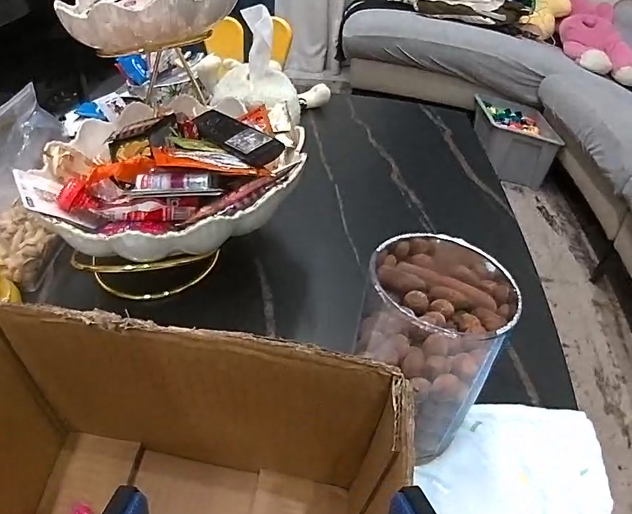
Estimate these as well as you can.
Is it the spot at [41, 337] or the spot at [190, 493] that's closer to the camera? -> the spot at [41, 337]
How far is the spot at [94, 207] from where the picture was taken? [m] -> 0.383 m
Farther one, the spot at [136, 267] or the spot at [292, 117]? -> the spot at [292, 117]
